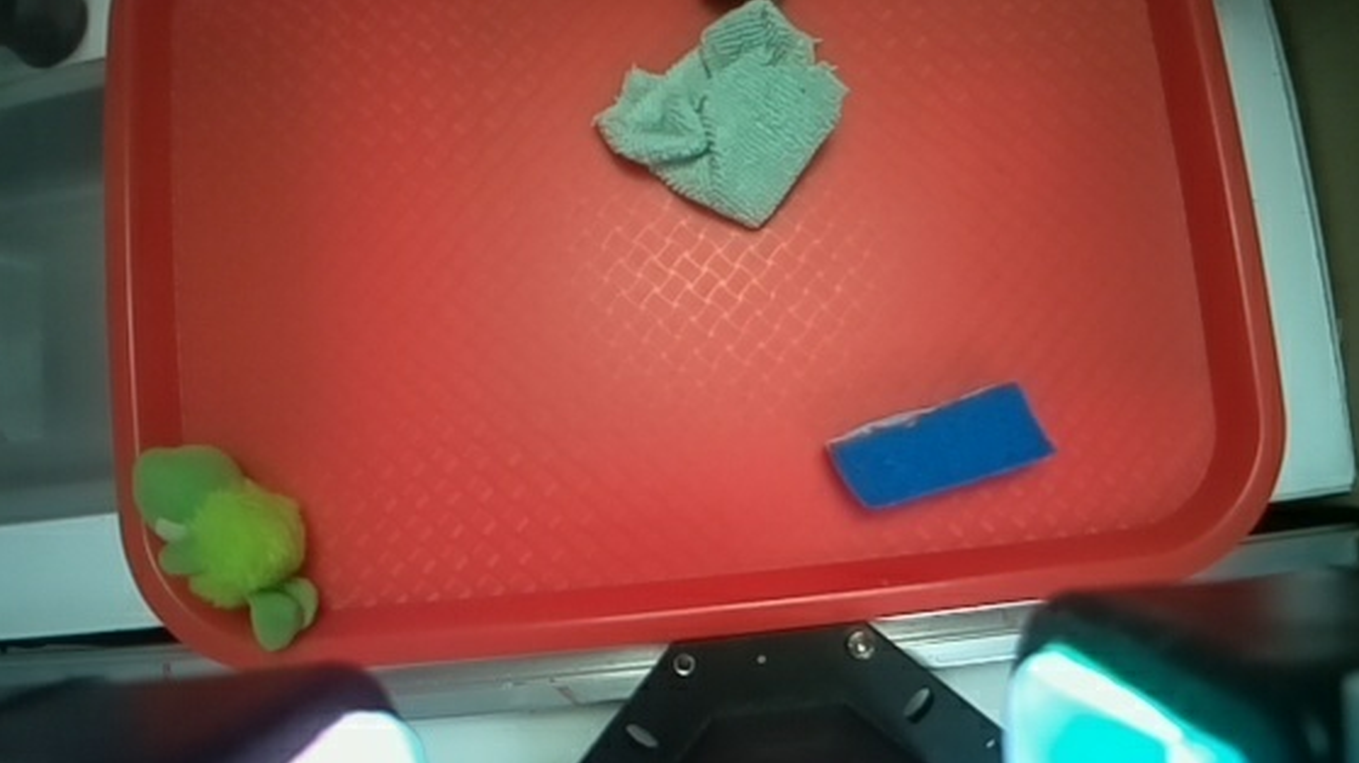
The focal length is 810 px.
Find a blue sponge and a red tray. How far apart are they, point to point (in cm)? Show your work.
Blue sponge: pixel (942, 445), depth ≈ 25.9 cm
Red tray: pixel (429, 275), depth ≈ 27.9 cm
Gap across the image ≈ 18.4 cm
Depth gap = 27.9 - 25.9 = 2.0 cm
Distance = sqrt(gap across the image^2 + depth gap^2) = sqrt(18.4^2 + 2.0^2) = 18.5 cm
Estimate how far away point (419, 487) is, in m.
0.274
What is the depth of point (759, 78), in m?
0.269
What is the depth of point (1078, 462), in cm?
28.7
